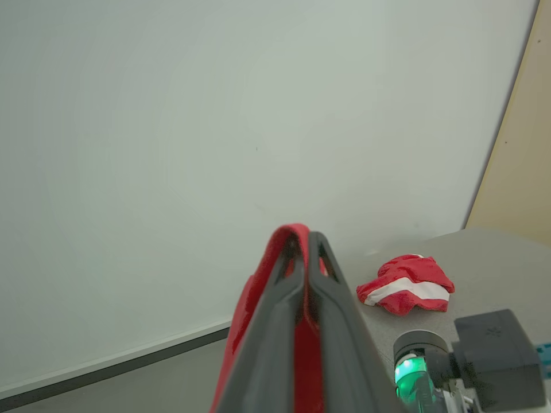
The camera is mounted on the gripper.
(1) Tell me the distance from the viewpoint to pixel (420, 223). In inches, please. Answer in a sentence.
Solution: The depth is 49.5 in.
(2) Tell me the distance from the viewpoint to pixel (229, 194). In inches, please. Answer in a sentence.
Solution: The depth is 29.2 in.
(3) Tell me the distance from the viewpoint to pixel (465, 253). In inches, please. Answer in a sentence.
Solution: The depth is 29.6 in.
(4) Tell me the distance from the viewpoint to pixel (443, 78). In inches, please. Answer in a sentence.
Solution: The depth is 39.6 in.
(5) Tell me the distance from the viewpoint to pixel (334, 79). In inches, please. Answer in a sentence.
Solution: The depth is 31.2 in.
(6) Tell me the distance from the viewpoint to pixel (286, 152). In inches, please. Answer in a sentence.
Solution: The depth is 31.0 in.
